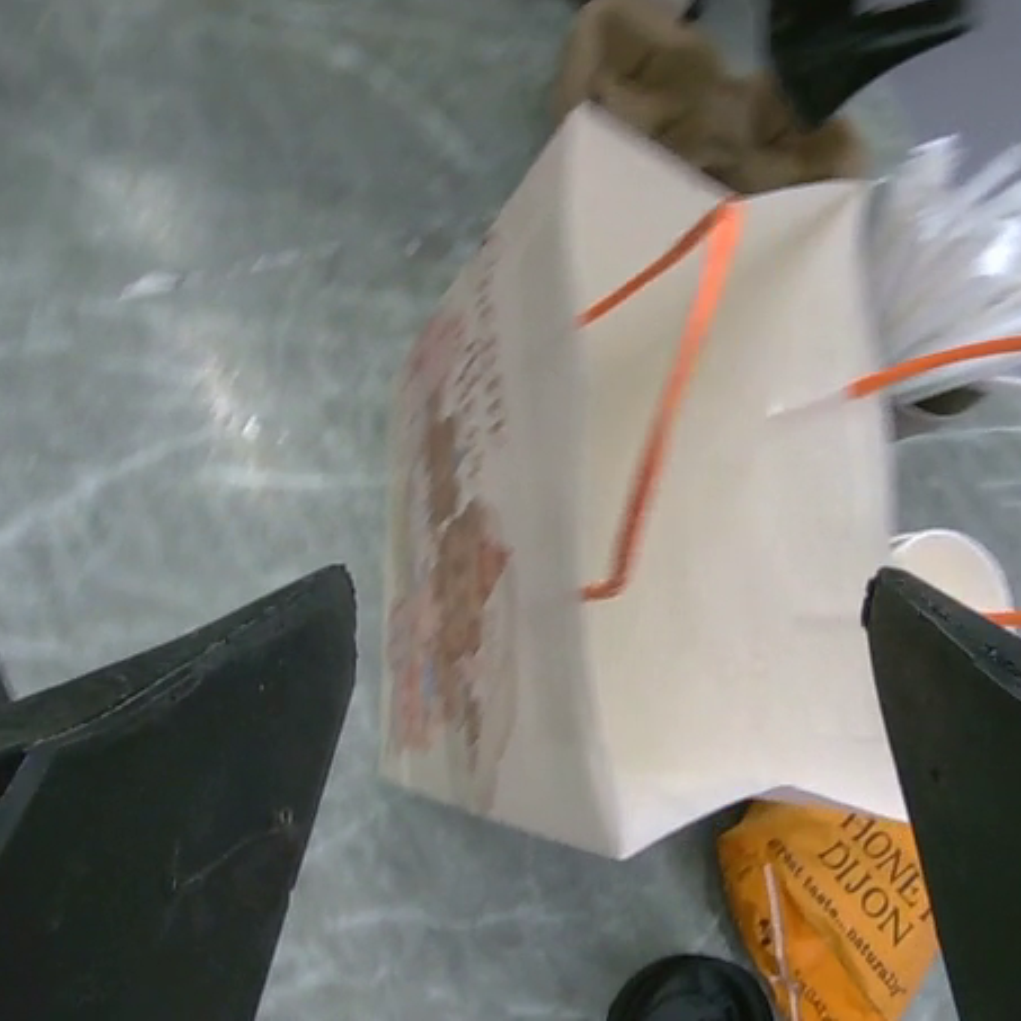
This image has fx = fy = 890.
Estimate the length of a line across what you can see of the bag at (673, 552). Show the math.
Actual span ≈ 22.6 cm
Endpoints: (523, 828), (862, 206)
Apparent span = √((862 - 523)² + (828 - 206)²) = 708 px
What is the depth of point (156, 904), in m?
0.088
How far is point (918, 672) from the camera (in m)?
0.122
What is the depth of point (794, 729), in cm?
31.6
